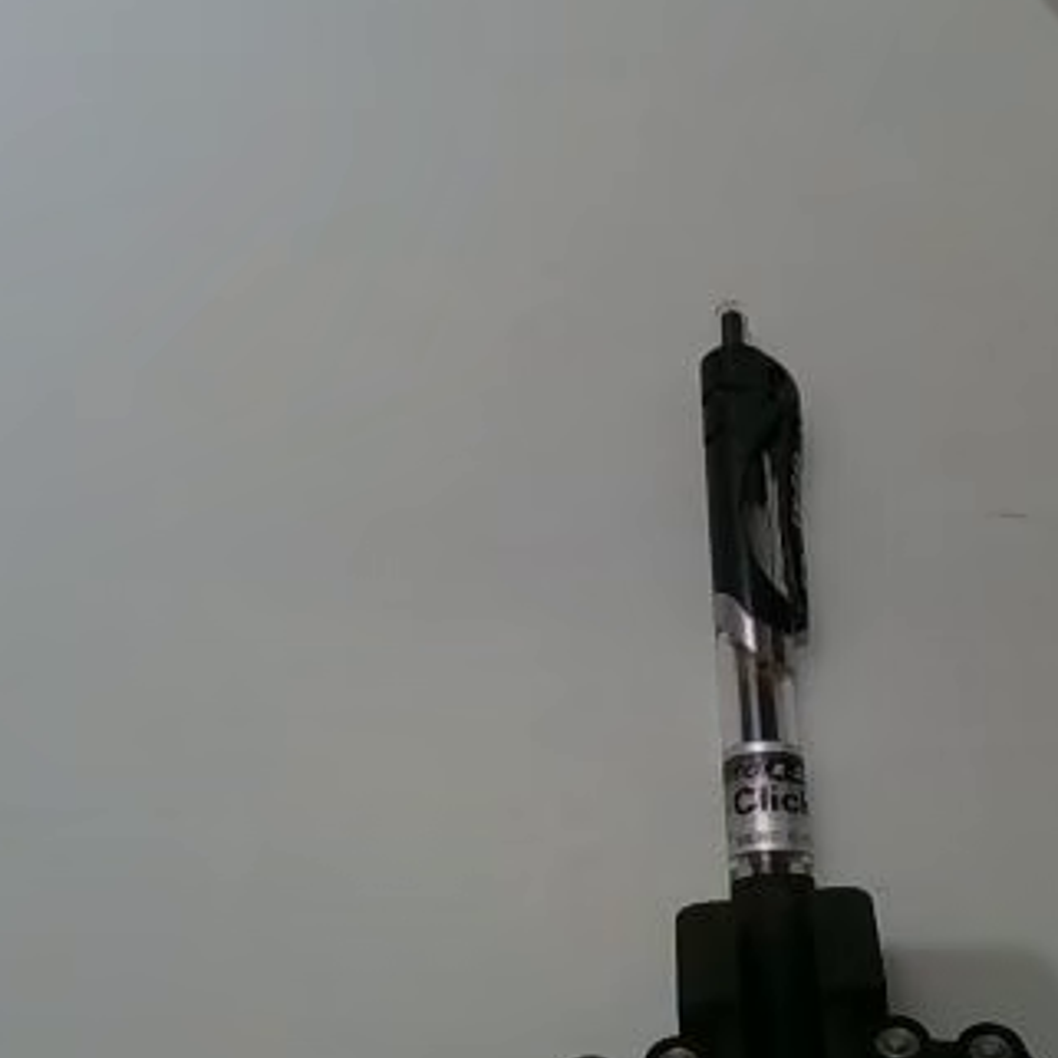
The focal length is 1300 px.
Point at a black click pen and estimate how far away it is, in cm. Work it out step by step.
Position in the image: (749, 565)
Opposite edges: (716, 592), (805, 589)
Apparent size = √((805 - 716)² + (592 - 589)²) = 89 px
True size ≈ 1.3 cm
Distance = focal length × true size / apparent size = 1300 × 1.3 / 89 = 19.0 cm
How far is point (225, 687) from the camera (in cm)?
19.4
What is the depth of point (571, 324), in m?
0.220
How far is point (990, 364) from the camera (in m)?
0.214
